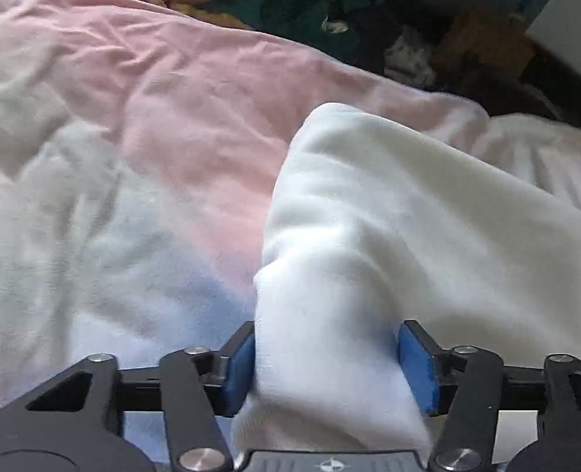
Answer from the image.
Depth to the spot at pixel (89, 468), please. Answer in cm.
Roughly 5.6 centimeters.
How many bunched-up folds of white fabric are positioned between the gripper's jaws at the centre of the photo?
There is one bunched-up fold of white fabric between the jaws.
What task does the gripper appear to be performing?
The gripper appears to be grasping or manipulating a piece of fabric, possibly to fold or arrange it.
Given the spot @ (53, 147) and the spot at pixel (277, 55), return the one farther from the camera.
The spot at pixel (277, 55) is deeper.
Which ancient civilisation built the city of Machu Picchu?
The Inca civilisation
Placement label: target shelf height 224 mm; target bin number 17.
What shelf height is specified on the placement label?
224 mm
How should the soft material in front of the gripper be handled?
It should be pinched gently but securely and moved slowly so that it does not slip or snag.
